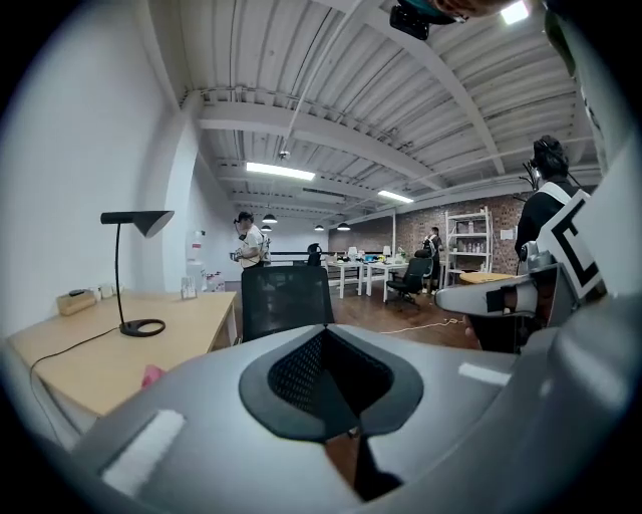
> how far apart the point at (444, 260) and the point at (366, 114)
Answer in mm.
3621 mm
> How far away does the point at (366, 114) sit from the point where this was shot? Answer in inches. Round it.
66 in
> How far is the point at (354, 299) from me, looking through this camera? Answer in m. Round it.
3.11 m
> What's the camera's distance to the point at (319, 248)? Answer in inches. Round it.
92 in
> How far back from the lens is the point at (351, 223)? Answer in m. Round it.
5.77 m
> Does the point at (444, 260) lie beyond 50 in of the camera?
Yes
